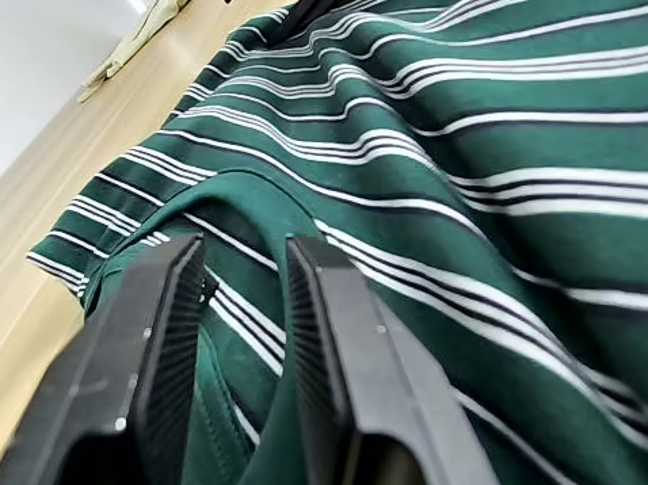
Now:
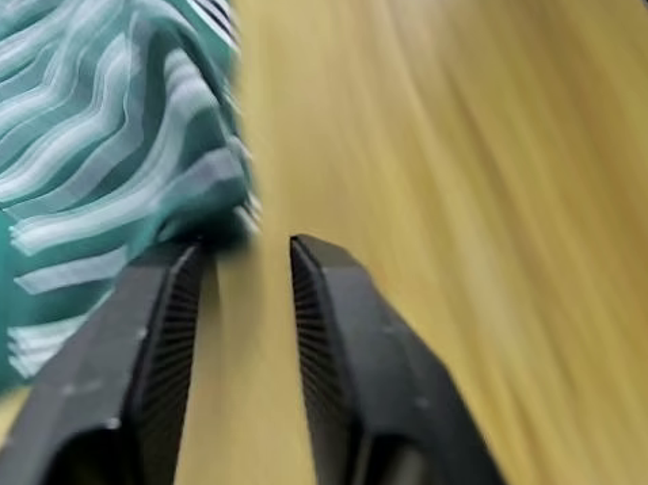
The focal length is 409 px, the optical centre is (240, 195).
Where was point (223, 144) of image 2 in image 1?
moved
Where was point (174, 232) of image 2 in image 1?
moved
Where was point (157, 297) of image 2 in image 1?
on the gripper
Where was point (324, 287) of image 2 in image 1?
on the gripper
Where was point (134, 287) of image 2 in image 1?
on the gripper
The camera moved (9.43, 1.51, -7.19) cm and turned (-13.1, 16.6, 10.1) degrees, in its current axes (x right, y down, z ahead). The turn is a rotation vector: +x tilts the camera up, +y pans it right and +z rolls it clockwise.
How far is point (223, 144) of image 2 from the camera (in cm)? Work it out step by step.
Match in image 1: it moved, so can't triangulate
Depth ≈ 10.4 cm
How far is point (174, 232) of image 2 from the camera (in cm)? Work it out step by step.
Match in image 1: it moved, so can't triangulate
Depth ≈ 10.5 cm
